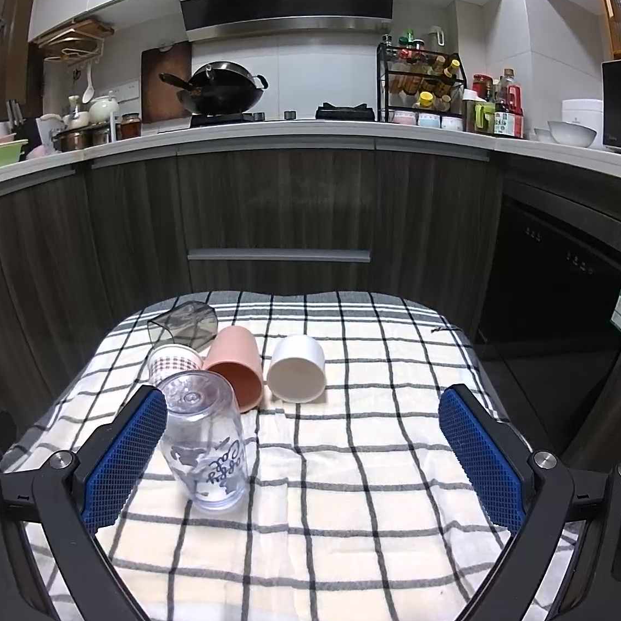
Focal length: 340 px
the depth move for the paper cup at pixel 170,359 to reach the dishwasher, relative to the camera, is farther
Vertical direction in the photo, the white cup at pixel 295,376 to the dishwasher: up.
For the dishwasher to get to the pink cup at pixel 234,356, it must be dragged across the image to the left.
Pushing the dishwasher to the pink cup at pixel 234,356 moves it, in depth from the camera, closer
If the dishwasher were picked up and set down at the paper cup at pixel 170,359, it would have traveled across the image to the left.
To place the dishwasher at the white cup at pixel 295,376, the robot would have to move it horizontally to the left in the image.
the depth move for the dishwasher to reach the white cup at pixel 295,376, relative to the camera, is closer
